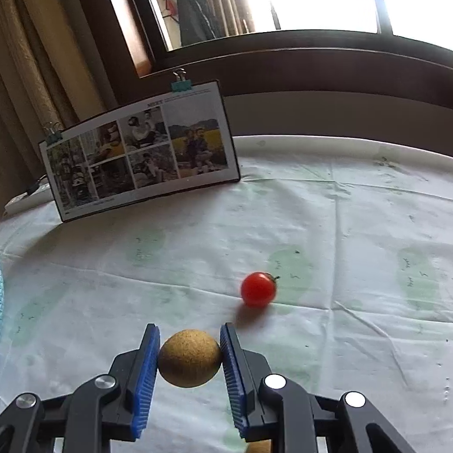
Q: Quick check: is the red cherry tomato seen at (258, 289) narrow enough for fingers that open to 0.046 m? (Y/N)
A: Y
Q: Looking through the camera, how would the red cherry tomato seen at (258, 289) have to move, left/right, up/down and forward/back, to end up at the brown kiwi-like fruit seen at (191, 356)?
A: Left: 0.049 m / down: 0.020 m / back: 0.081 m
